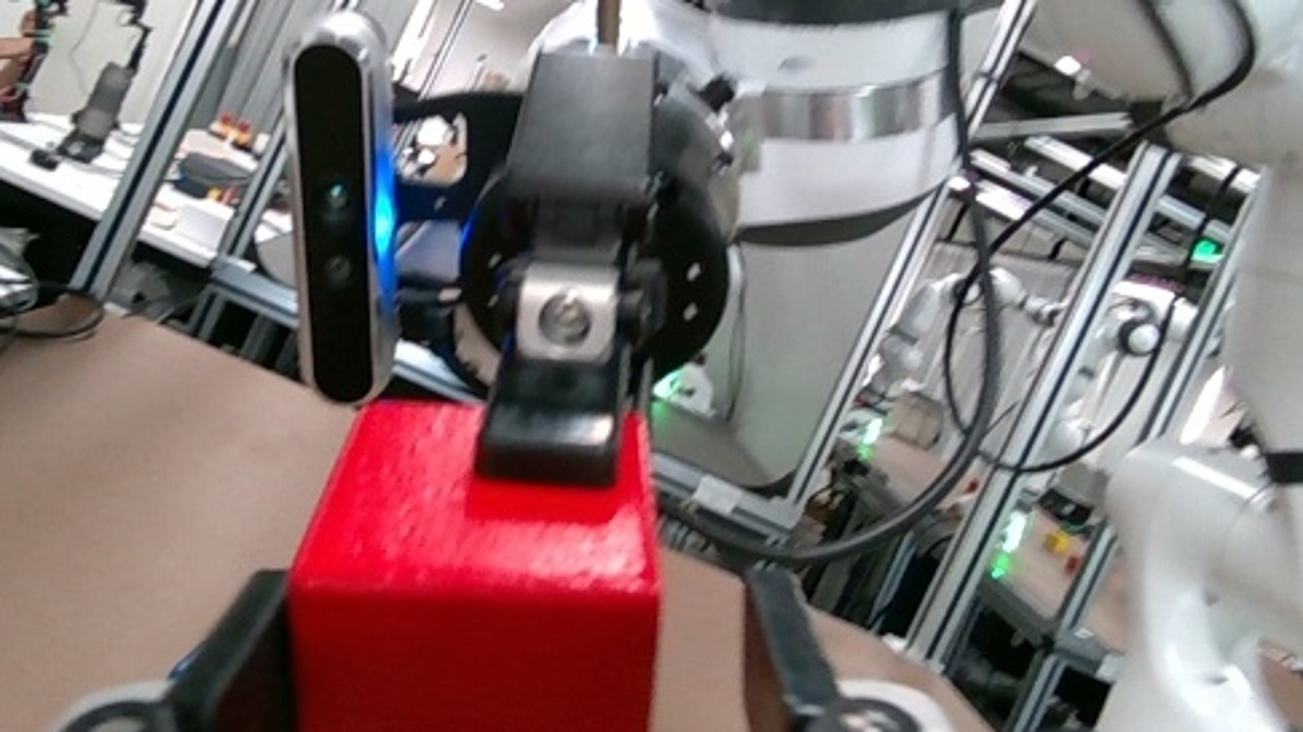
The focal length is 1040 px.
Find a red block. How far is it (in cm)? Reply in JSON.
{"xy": [470, 612], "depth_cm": 14.2}
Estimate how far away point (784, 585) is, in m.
0.15
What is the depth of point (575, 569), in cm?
14.5
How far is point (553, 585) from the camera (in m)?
0.14
